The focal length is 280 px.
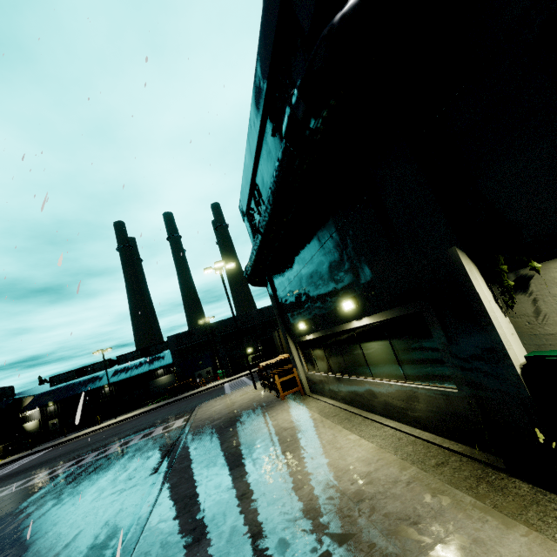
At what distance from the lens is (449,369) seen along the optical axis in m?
4.89

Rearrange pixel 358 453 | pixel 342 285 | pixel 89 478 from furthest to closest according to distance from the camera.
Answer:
pixel 89 478 → pixel 342 285 → pixel 358 453

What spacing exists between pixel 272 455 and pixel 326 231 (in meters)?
6.19

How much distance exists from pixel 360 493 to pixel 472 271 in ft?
12.8

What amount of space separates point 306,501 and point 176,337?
50100mm

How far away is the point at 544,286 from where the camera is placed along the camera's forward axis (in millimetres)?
3215

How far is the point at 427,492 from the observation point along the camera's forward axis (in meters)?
4.06

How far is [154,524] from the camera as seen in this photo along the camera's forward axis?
5891 mm

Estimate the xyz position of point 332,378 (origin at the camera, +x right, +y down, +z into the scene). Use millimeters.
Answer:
(1992, 3710, 10367)

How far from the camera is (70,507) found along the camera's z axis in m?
9.61

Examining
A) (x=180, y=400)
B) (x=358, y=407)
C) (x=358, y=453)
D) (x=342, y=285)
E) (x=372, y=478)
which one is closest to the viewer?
(x=372, y=478)

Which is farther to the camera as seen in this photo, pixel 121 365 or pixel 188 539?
pixel 121 365

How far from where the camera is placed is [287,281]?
1234 centimetres

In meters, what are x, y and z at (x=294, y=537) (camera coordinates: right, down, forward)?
(0.24, 3.80, 4.08)

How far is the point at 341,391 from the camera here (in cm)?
982

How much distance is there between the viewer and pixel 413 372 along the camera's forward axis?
6.03 meters

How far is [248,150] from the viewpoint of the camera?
11805 mm

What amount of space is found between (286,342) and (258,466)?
7773 mm

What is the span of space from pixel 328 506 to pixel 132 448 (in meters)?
16.0

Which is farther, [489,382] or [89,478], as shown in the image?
[89,478]

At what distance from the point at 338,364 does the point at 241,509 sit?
216 inches

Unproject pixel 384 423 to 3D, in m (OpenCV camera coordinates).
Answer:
(2.71, 3.72, 7.14)

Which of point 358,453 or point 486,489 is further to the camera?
point 358,453
